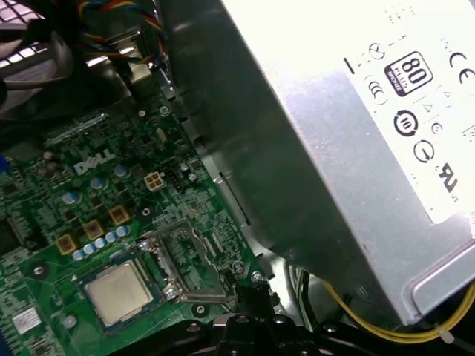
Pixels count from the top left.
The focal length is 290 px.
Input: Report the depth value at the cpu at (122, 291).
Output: 19 cm
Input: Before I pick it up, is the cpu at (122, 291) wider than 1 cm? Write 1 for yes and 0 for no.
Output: 1
